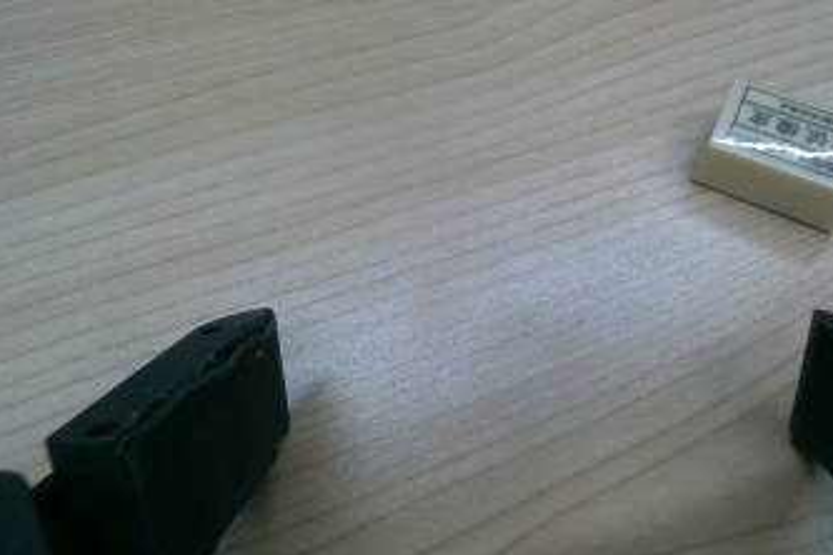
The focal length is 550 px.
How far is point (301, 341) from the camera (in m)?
0.106
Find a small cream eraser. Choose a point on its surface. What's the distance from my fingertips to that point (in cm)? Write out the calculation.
Where the fingertips would meet: pixel (529, 336), depth ≈ 11.4 cm
Small cream eraser: pixel (789, 153), depth ≈ 11.1 cm
Ahead = object depth - fingertip depth = 11.1 - 11.4 = -0.3 cm
Right of the fingertips ≈ 5.3 cm
Down from the fingertips ≈ -3.8 cm
Distance = √(ahead² + right² + down²) = √((-0.3)² + 5.3² + (-3.8)²) = 6.5 cm
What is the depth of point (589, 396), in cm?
10.1
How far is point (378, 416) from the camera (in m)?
0.100
